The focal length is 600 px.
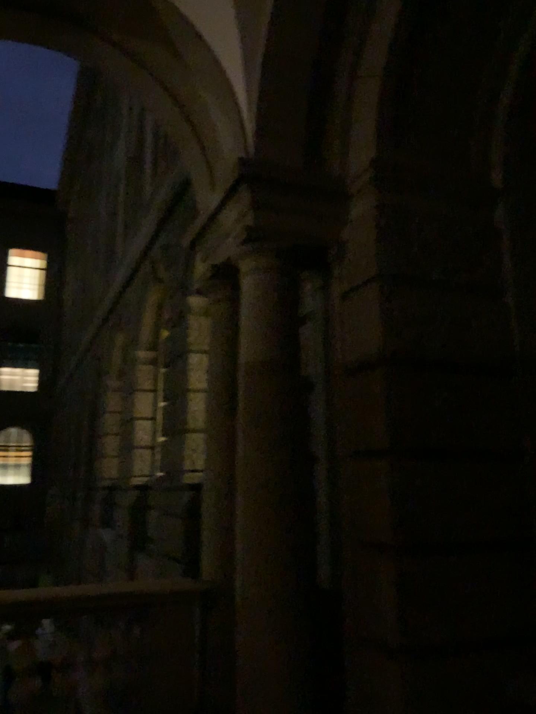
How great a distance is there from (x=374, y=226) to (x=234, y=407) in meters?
1.49

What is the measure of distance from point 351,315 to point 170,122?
7.42 feet

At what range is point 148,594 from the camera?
3.63 metres

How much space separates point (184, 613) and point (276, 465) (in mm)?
1198

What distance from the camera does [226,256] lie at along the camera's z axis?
13.7ft

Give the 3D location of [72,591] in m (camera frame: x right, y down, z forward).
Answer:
(-1.13, 1.41, 3.47)

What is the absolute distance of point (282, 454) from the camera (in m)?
3.43

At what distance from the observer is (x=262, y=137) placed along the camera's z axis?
149 inches

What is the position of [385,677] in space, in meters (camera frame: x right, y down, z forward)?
(0.61, 1.69, 3.08)

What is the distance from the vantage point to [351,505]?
139 inches

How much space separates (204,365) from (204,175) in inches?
56.0

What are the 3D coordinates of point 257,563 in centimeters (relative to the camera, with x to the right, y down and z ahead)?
(-5, 117, 327)

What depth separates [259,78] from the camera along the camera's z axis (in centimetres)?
374

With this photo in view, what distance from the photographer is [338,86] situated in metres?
3.97

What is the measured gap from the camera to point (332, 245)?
12.8 ft

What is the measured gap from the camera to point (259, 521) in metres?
3.31

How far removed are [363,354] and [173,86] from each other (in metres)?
2.49
